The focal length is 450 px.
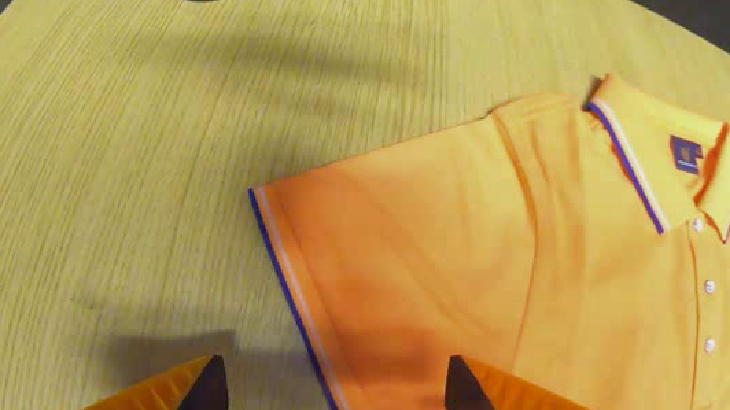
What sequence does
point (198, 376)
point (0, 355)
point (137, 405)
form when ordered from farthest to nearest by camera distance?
point (0, 355) > point (198, 376) > point (137, 405)

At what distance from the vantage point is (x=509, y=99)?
273 millimetres

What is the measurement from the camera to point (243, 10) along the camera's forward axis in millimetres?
257

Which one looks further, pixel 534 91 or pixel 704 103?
pixel 704 103

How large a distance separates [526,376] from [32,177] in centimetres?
28.7

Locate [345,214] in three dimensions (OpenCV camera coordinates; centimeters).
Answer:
(-1.0, 0.5, 21.4)

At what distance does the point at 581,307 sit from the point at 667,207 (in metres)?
0.114

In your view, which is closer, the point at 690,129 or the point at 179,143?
the point at 179,143

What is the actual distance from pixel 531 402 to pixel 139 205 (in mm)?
195

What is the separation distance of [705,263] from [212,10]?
0.400 m

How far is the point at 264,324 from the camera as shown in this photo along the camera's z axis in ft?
0.625

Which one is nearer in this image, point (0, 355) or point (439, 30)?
point (0, 355)

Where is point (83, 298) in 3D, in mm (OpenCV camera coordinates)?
(-133, 53, 174)

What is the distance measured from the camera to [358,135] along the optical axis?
238 millimetres

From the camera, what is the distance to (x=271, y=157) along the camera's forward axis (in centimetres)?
22.2

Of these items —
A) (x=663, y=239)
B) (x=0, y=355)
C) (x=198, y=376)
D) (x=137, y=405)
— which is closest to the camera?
(x=137, y=405)

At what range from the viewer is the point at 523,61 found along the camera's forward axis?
292mm

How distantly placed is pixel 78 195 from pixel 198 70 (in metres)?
0.107

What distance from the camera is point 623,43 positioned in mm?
339

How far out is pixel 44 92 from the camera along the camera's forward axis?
0.205 m

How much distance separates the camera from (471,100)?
0.265 metres

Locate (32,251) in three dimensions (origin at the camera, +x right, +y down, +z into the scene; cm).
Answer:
(-16.6, 3.0, 17.4)

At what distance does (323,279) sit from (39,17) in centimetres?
28.5
